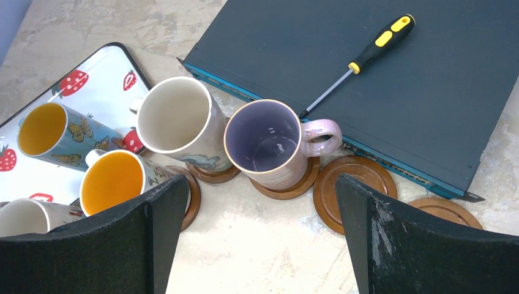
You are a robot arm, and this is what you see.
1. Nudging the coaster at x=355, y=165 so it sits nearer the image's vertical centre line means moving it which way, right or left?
left
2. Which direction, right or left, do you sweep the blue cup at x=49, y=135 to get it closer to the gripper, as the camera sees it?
right
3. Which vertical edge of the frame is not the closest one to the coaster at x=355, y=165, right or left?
left
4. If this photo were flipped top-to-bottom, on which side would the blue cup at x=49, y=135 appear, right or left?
left
